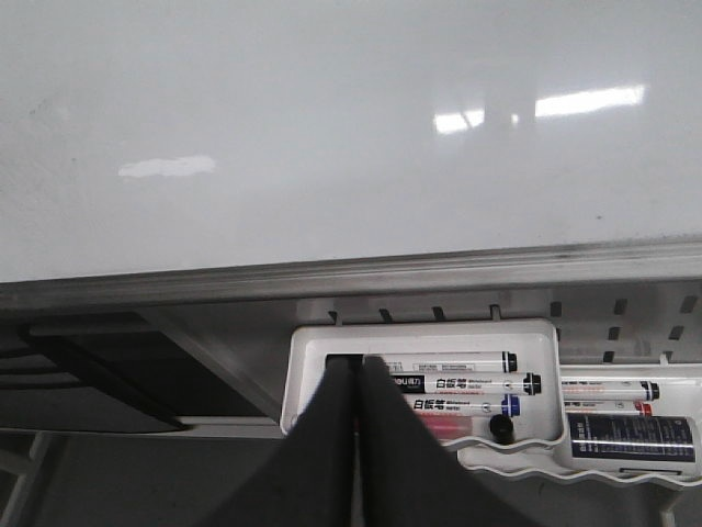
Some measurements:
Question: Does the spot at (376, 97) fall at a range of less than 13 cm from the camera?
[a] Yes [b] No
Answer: [b]

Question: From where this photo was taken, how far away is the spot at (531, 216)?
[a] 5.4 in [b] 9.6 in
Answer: [b]

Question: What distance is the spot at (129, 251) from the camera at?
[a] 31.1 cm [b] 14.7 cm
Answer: [a]

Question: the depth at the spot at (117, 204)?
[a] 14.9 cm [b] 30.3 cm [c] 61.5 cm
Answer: [b]

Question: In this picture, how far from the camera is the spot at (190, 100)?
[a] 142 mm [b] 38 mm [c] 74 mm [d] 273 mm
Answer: [d]

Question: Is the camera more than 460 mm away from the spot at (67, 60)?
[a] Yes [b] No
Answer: [b]

